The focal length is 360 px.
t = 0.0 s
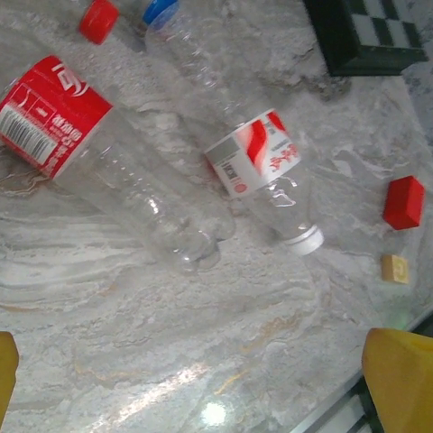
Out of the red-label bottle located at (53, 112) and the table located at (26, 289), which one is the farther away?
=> The table.
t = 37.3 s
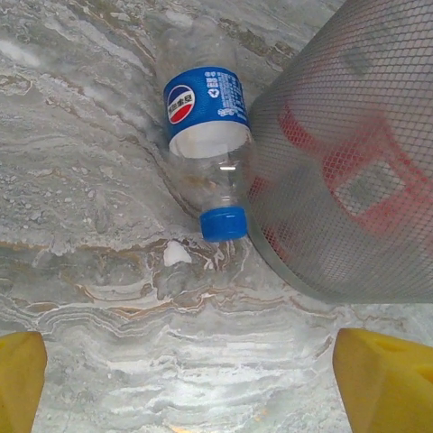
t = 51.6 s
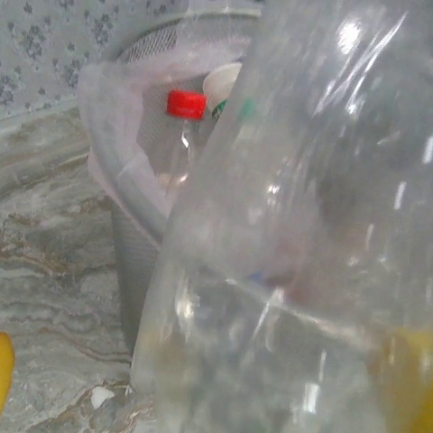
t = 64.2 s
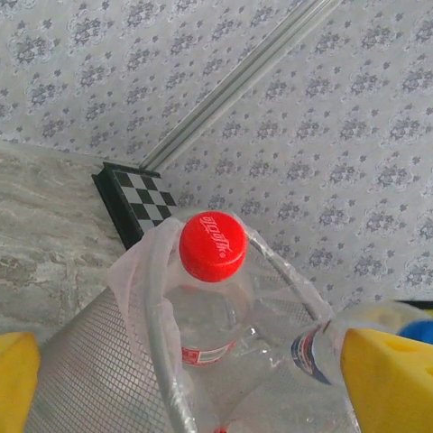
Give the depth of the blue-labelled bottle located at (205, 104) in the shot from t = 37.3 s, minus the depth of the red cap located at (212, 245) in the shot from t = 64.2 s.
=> 0.08 meters.
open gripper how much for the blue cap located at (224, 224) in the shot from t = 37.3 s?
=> Approximately 0.03 meters.
